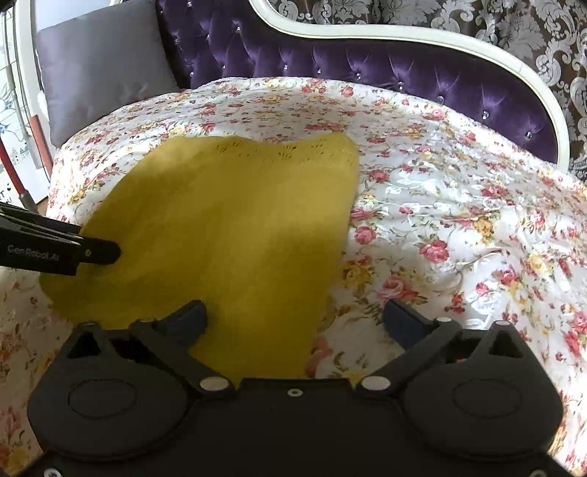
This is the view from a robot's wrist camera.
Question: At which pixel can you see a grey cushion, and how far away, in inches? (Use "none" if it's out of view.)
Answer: (x=98, y=73), 16.5in

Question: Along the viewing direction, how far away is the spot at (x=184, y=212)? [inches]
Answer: 7.3

